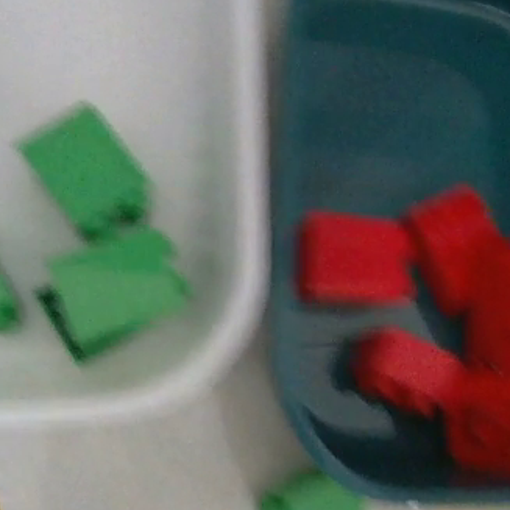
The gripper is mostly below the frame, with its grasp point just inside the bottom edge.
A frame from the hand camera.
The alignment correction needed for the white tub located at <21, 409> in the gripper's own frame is 7 centimetres left and 4 centimetres down.
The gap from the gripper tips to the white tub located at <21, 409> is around 11 centimetres.
